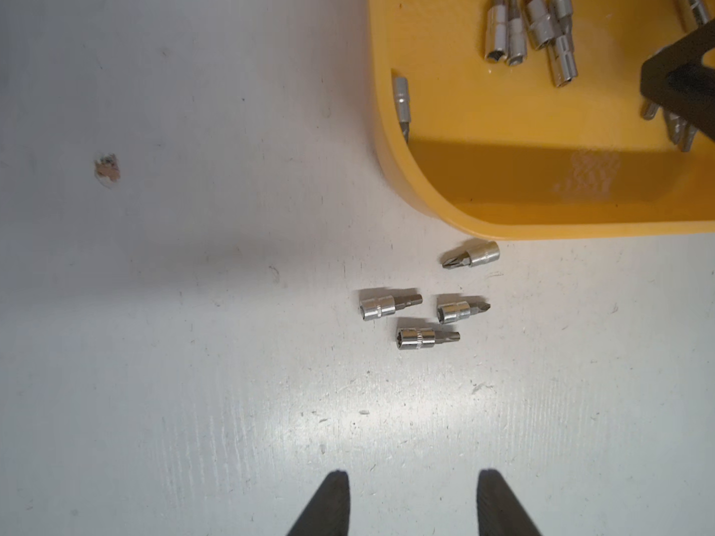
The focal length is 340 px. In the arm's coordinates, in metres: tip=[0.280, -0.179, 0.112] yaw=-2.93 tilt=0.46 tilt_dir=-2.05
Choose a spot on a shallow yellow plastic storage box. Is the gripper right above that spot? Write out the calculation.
Shallow yellow plastic storage box: pixel (523, 158)
Where the gripper would land: (331, 355)
Offset right in the picture ≈ 0.113 m
Offset up in the picture ≈ 0.104 m
Picture right, in the arm's axes = (cos(yaw), sin(yaw)) = (cos(-2.93), sin(-2.93)) = (-0.978, -0.210)
Picture up, in the arm's axes = (-sin(yaw), cos(yaw)) = (0.210, -0.978)
Move = offset right × picture right + offset up × picture up = 0.113 × (-0.978, -0.210) + 0.104 × (0.210, -0.978) = (-0.089, -0.125) m
New position = tip + move = (0.280, -0.179) + (-0.089, -0.125) = (0.191, -0.304) m
Distance to move = √((-0.089)² + (-0.125)²) = 0.153 m
Lined up (within 0.02 m)? 0.153 ≥ 0.02, so no
